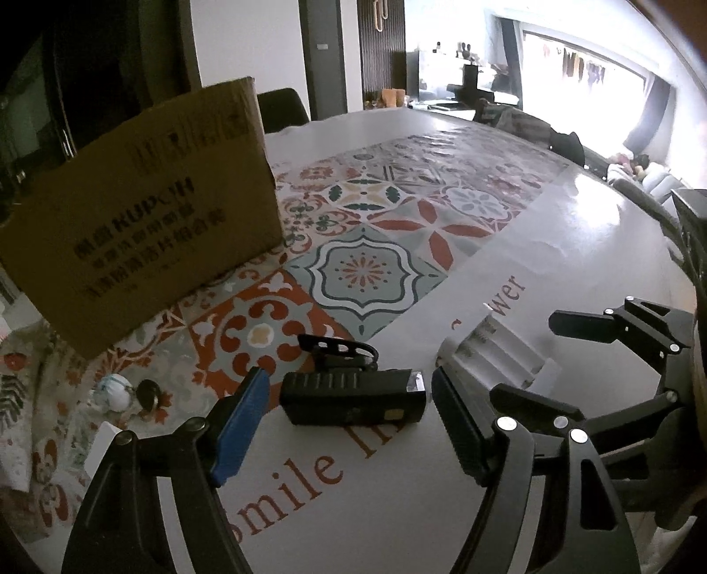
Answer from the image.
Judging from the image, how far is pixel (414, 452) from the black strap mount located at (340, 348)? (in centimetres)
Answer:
about 7.1 centimetres
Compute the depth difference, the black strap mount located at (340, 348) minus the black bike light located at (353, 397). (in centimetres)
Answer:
about 3.2 centimetres
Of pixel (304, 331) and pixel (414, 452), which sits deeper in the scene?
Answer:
pixel (304, 331)
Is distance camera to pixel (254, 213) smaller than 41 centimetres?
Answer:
yes
